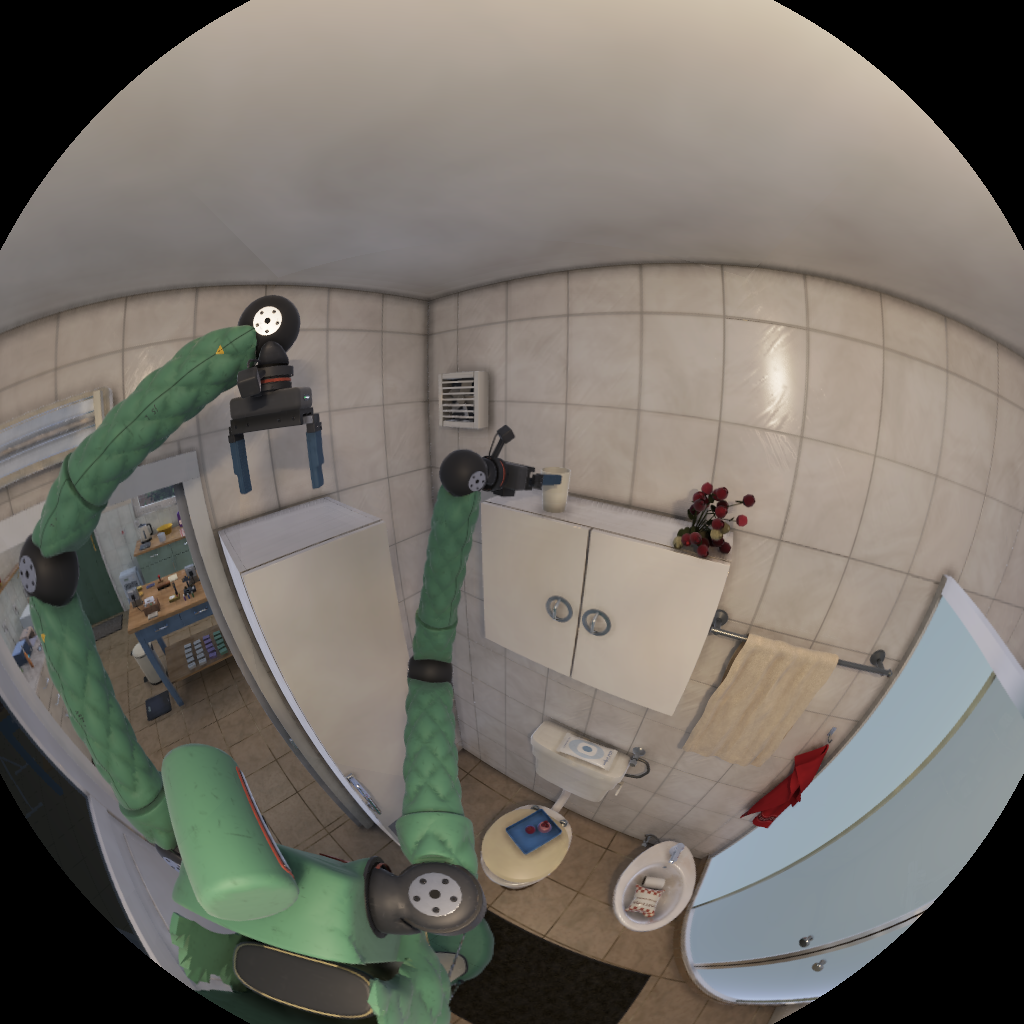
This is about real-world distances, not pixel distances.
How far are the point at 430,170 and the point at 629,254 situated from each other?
19.83 inches

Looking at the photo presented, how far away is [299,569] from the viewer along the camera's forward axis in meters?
0.606

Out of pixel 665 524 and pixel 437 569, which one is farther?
pixel 665 524

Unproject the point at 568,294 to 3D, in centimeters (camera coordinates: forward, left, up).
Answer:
(79.7, -15.2, 58.5)

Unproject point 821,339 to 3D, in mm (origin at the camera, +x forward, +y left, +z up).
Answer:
(472, -675, 376)

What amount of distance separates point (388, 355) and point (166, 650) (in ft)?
11.589

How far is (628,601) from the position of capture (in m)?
0.732

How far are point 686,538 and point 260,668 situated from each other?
1.234 m

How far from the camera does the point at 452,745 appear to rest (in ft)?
1.880

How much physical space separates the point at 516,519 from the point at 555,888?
6.302ft

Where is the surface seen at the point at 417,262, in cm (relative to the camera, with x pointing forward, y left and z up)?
(69.6, 23.9, 63.1)

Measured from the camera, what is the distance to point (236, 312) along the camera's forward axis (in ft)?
1.902

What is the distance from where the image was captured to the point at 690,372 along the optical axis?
0.688 m

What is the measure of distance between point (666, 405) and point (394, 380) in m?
0.849

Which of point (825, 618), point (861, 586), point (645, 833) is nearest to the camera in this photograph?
point (861, 586)

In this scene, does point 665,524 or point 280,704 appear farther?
point 280,704

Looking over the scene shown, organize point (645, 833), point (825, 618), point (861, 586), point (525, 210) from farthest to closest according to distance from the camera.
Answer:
1. point (645, 833)
2. point (825, 618)
3. point (861, 586)
4. point (525, 210)

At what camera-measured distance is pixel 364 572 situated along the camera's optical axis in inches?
29.44

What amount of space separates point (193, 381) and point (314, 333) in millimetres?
667

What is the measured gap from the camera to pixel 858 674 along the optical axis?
1.778ft

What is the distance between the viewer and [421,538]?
132.9 cm

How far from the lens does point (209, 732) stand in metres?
1.542
